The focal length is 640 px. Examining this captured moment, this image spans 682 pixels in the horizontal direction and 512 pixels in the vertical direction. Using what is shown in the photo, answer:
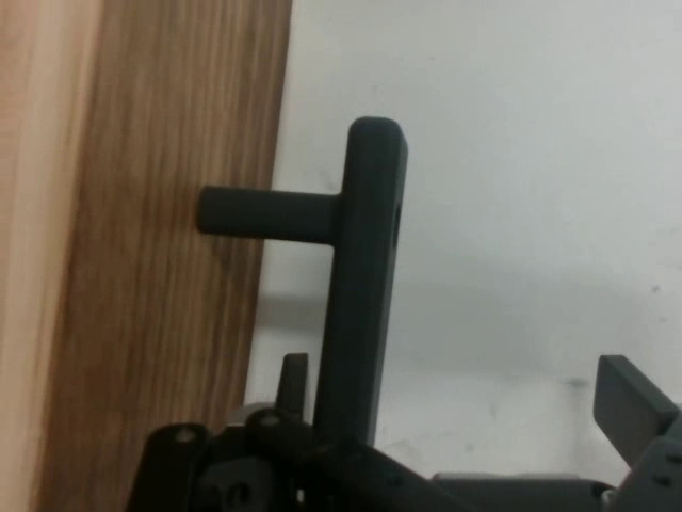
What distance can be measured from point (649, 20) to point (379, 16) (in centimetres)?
9.4

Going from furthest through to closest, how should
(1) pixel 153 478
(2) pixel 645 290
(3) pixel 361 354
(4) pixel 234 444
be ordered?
(2) pixel 645 290 > (3) pixel 361 354 > (4) pixel 234 444 > (1) pixel 153 478

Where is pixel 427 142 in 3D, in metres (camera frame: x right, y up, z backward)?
(0.031, 0.041, -0.236)

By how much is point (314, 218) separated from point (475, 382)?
0.316ft

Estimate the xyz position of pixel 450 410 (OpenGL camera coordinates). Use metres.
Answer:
(0.038, -0.054, -0.227)

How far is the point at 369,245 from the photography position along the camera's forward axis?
0.152 meters

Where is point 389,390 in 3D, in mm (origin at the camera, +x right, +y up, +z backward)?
(17, -49, -233)

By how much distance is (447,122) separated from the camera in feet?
0.770

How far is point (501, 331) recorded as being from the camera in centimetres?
22.5

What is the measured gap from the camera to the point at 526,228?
0.738 ft

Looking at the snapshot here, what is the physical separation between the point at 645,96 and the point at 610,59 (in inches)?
0.69

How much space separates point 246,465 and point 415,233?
0.132 meters

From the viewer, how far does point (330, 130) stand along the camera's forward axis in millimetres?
245

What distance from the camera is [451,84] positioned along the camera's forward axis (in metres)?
0.235

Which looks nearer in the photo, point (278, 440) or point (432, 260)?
point (278, 440)

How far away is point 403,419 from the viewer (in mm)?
231

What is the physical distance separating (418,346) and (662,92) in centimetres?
11.9

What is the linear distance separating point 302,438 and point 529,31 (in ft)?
0.572

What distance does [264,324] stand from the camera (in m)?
0.243

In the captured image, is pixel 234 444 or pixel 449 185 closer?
pixel 234 444

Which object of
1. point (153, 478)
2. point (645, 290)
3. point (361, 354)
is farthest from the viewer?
point (645, 290)

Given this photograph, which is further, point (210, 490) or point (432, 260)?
point (432, 260)

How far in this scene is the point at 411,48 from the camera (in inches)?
9.45
